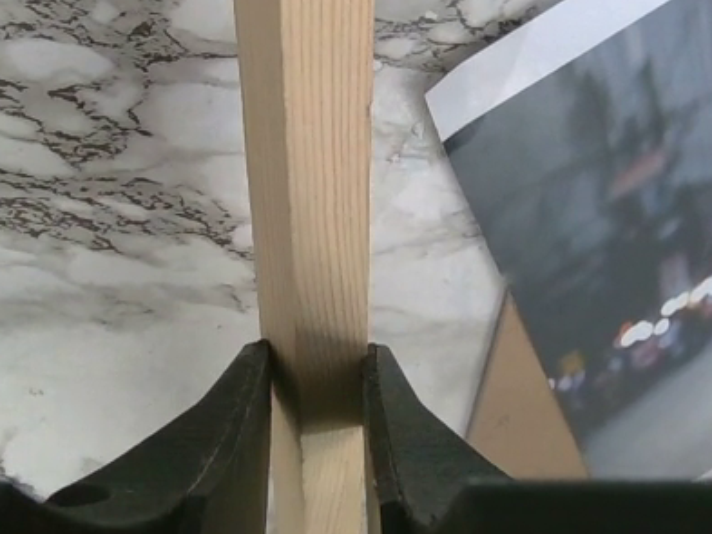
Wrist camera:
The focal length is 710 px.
1. From where the camera sits, does the wood rail at [301, 98] lie nearer than the surface at [450, 158]? Yes or no?
yes
2. Verify: the surface at [653, 283] has smaller depth from the camera than the surface at [419, 475]. Yes or no?
no
3. What's the range from the camera to the surface at [631, 274]? Measure in cm. Tell me briefly.
The depth of the surface at [631, 274] is 24.9 centimetres.
4. Distance, the wood rail at [301, 98] to the surface at [401, 268]? Measure in cm. Answer in a sentence.
The real-world distance between the wood rail at [301, 98] and the surface at [401, 268] is approximately 11.2 centimetres.
5. Is the camera more than 50 centimetres away from the surface at [401, 268]? Yes or no?
no
6. Could you figure out which of the surface at [635, 274] and the surface at [238, 429] is farther away? Answer in a sentence.
Seen from the camera, of the surface at [635, 274] and the surface at [238, 429] the further one is the surface at [635, 274].
7. Measure how far the surface at [631, 274] and the surface at [653, 283] are from each other. Measure in cm. Answer in a sentence.
The distance separating the surface at [631, 274] and the surface at [653, 283] is roughly 1.3 centimetres.
8. Compute the norm of the vector from the surface at [450, 158] to the surface at [238, 429]. Measure in cm. Reply in plain English.
Straight-line distance, the surface at [450, 158] to the surface at [238, 429]: 11.6 centimetres.
